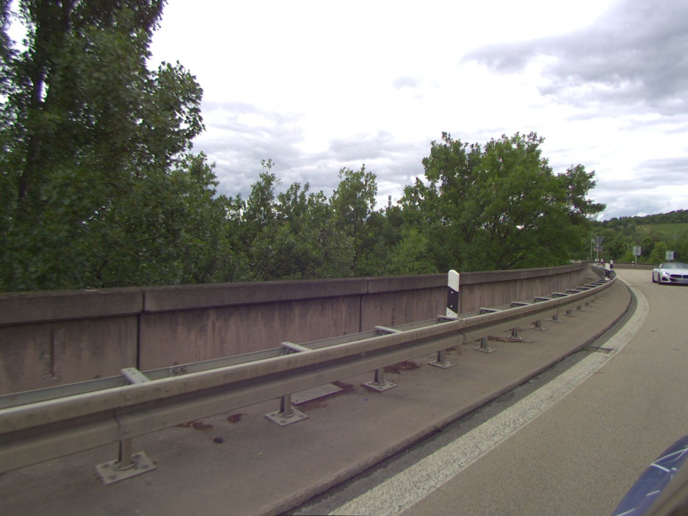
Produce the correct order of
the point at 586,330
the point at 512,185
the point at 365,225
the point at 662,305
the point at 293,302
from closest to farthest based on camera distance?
the point at 293,302, the point at 586,330, the point at 662,305, the point at 512,185, the point at 365,225

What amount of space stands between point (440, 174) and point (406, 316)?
62.7 ft

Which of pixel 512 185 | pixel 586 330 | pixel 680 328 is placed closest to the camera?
pixel 586 330

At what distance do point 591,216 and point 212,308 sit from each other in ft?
92.3

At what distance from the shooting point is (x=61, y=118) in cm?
389

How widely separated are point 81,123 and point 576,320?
9833 mm

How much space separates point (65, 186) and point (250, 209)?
47.4 ft

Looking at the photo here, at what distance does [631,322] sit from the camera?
33.4ft

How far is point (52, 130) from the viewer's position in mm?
3712

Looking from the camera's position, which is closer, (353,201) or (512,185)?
(512,185)

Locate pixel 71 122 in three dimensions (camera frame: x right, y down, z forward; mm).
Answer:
(-2746, -1314, 4150)

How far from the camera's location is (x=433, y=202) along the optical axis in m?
22.6

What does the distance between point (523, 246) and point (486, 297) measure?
15.9 m

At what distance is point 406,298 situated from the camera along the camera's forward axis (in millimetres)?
6710

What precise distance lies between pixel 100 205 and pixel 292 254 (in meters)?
4.57

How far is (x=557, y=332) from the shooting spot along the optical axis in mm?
8179

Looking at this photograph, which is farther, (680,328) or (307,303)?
(680,328)

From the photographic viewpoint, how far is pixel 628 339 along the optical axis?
322 inches

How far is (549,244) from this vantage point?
81.6ft

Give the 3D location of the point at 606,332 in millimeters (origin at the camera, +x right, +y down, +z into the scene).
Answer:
(5248, 1435, 8872)

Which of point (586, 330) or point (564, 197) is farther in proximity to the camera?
point (564, 197)

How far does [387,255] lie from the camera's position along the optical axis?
2057 cm

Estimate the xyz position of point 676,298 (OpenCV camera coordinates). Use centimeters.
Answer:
(1196, 141, 1605)
